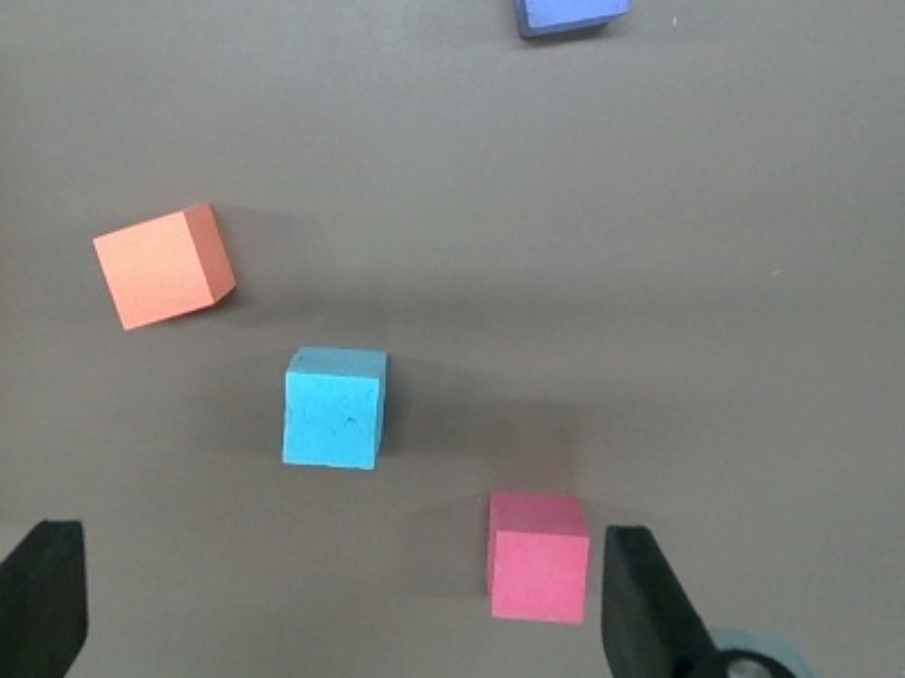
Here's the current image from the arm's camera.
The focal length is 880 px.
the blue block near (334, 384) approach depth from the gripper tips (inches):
14.5
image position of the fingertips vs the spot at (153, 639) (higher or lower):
higher
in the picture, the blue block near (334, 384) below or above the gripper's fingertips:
above
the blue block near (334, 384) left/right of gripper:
left
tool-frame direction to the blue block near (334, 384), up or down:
down
